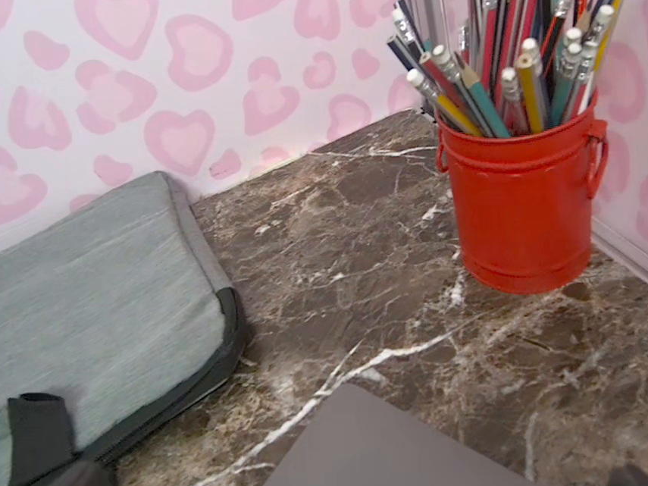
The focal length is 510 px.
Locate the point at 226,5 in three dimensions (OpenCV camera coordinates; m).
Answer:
(-0.098, -0.226, 0.506)

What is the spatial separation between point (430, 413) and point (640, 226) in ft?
0.770

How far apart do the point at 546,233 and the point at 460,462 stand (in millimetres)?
137

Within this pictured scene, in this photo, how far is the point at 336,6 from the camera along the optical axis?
1.765 ft

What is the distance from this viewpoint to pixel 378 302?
0.377 metres

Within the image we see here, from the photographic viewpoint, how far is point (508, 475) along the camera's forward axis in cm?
25.2

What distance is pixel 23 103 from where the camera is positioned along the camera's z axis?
0.500 metres

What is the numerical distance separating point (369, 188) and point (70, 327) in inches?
10.89

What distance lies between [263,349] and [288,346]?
0.019 m

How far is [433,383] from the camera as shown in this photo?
314 mm

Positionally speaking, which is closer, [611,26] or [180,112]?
[611,26]

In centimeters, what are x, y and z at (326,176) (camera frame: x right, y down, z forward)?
(0.3, -6.6, 52.6)

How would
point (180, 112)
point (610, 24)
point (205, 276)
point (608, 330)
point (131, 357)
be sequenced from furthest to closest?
point (180, 112)
point (205, 276)
point (131, 357)
point (608, 330)
point (610, 24)

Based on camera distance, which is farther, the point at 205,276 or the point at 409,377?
the point at 205,276

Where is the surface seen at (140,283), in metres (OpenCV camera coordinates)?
(-0.151, 0.029, 0.434)

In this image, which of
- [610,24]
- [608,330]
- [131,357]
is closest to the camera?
[610,24]

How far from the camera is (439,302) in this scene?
35.9 cm

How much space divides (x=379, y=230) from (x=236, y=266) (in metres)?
0.130

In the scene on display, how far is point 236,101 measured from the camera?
0.558 meters

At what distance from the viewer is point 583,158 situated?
0.287 metres

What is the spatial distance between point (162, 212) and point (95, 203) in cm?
9.7

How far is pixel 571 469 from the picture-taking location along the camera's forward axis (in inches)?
10.13
